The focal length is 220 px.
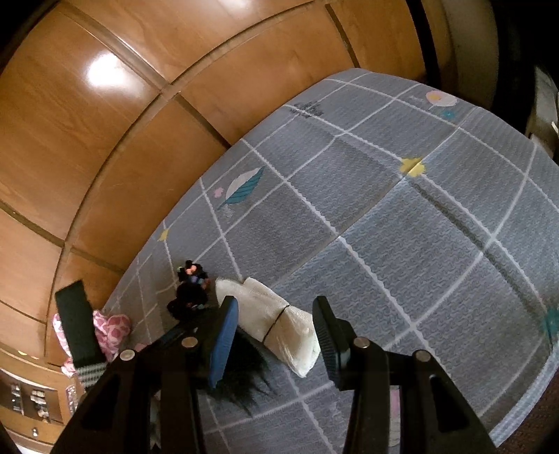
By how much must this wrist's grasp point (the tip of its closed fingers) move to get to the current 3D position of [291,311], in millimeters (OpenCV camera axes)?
(12, 15, 27)

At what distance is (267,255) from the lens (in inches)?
8.73

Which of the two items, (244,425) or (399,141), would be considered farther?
(399,141)

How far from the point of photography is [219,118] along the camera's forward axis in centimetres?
34.0

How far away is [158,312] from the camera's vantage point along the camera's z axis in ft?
0.914

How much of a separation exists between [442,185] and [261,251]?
0.643 ft

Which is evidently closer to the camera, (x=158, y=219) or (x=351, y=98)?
(x=351, y=98)

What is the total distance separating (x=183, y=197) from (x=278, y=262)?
25.5 centimetres

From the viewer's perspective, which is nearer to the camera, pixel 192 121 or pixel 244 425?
pixel 244 425

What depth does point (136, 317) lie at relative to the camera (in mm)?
307

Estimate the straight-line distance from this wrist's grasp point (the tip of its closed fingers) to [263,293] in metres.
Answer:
0.047

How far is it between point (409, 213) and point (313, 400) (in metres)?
0.176

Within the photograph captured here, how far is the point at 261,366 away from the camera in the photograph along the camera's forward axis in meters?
0.171

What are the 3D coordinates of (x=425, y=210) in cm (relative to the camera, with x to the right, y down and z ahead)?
(13.1, -2.9, 15.3)

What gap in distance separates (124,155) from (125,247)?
8.20 inches

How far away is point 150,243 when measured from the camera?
0.368 m

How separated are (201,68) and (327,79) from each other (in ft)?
0.783

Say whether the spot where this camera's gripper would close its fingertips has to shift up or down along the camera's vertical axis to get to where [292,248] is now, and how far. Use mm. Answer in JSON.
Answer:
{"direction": "up", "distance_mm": 32}

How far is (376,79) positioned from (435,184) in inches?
9.79

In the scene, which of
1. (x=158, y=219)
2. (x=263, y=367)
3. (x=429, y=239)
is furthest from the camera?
(x=158, y=219)

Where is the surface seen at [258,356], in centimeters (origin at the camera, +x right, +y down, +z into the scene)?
(-1.5, 10.3, 17.7)

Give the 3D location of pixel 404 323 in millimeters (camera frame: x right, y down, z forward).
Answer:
(96, 59, 130)

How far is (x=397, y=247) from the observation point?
0.512ft

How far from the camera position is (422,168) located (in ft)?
0.546

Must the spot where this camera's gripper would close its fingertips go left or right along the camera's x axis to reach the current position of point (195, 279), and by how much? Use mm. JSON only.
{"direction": "left", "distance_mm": 91}

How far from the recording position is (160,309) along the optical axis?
0.279m

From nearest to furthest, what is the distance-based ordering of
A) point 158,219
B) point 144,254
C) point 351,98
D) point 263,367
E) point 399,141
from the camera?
point 263,367 < point 399,141 < point 351,98 < point 144,254 < point 158,219
